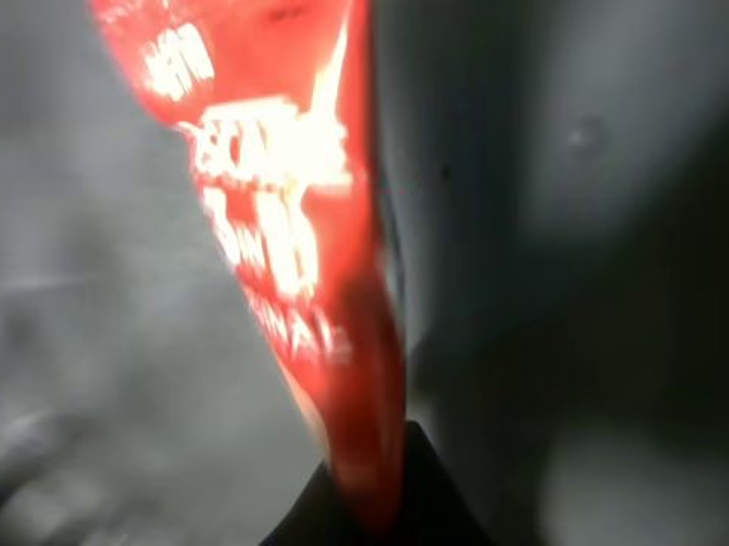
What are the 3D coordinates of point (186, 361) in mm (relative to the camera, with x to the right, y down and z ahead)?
(-38, 19, 107)

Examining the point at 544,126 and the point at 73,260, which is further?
the point at 73,260

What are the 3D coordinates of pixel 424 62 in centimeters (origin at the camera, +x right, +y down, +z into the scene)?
(1.0, -3.5, 8.2)

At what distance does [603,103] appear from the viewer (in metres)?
0.079

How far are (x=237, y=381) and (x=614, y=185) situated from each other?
8.3 centimetres

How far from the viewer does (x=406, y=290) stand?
9.7 centimetres

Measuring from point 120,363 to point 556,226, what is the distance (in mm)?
96

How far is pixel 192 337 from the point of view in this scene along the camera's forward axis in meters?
0.105

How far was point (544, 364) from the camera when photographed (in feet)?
0.317

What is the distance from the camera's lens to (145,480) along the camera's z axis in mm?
122

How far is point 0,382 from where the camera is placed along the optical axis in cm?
12.2

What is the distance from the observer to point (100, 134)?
9.4 cm

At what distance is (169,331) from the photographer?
105mm

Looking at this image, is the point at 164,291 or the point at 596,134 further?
the point at 164,291

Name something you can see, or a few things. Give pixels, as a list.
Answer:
- red packet (281, 228)

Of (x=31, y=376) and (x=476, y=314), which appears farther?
(x=31, y=376)
